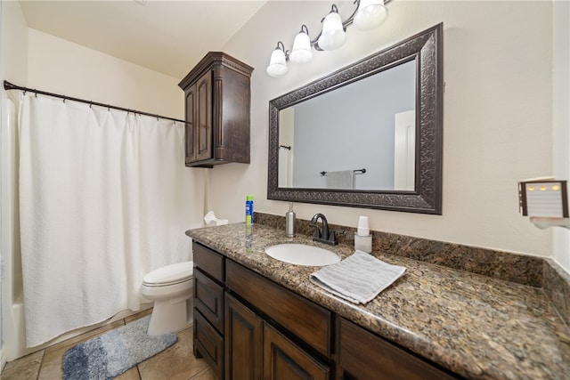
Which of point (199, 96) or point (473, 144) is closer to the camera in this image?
point (473, 144)

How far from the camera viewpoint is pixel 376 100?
3.27 feet

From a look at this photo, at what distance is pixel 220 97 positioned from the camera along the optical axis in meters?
1.51

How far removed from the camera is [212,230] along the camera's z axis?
4.46ft

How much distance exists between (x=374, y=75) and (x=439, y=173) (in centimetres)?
55

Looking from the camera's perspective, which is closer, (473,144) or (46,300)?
(473,144)

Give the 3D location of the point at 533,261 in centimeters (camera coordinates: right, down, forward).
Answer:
(75, 22, 63)

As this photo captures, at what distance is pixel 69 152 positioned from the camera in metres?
1.59

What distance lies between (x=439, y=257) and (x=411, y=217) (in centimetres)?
17

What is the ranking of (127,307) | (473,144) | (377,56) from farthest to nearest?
(127,307), (377,56), (473,144)

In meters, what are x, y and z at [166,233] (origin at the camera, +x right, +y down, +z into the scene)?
(-1.16, 0.43, 2.04)

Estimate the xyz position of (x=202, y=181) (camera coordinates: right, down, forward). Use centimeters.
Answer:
(-89, -10, 225)

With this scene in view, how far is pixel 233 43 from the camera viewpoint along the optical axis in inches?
74.9

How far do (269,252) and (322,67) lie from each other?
1.08 metres

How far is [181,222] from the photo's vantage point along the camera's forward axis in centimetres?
212

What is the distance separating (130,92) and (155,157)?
0.85 metres

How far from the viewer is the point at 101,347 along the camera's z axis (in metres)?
1.49

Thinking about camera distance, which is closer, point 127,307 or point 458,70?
point 458,70

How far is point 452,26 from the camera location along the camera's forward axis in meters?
0.78

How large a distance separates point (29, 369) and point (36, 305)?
37cm

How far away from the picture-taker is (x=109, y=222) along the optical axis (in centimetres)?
174

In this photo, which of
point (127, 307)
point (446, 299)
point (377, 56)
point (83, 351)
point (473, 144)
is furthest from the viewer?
point (127, 307)

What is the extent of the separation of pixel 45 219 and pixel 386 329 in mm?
2186
